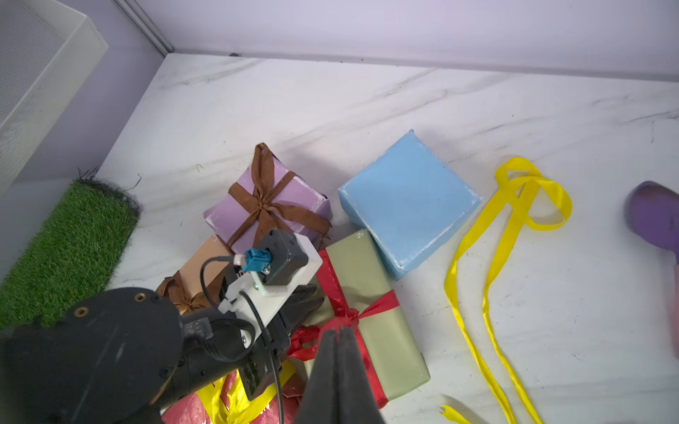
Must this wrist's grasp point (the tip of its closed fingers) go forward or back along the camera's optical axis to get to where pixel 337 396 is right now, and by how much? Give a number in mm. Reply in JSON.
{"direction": "back", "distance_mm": 30}

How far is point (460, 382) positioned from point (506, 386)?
5.1cm

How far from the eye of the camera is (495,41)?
422mm

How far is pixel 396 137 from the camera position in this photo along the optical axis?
1.397ft

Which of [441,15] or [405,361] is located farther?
[441,15]

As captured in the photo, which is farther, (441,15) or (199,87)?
(199,87)

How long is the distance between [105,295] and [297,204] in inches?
8.82

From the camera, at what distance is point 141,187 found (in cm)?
50.0

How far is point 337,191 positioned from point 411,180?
0.141 meters

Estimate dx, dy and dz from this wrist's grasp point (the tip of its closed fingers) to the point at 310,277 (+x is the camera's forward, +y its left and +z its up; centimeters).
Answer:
(10.7, 2.2, -0.5)

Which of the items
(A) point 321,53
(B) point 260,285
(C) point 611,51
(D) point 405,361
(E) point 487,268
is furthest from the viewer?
(A) point 321,53

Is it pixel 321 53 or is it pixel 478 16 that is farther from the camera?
pixel 321 53

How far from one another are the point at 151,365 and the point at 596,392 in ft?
1.427

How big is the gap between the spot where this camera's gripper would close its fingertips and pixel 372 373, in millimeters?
205

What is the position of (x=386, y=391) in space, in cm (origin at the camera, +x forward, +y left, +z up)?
(25.1, -5.4, -18.1)

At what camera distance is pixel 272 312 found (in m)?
0.194

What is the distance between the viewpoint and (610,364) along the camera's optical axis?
276 mm

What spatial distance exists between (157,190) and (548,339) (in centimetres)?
68.5

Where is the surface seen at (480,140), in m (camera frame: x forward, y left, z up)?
(0.394, -0.241, 0.103)

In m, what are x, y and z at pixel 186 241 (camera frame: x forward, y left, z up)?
(0.437, 0.273, -0.058)

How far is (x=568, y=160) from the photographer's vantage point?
0.359m

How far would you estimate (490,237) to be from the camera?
13.51 inches

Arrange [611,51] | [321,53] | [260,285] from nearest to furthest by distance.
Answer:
[260,285], [611,51], [321,53]

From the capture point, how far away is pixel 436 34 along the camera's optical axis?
1.445 feet

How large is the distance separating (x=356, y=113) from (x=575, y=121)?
13.84 inches

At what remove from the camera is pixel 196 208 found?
457 millimetres

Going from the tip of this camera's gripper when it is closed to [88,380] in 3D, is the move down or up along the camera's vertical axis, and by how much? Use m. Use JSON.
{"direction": "down", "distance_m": 0.021}
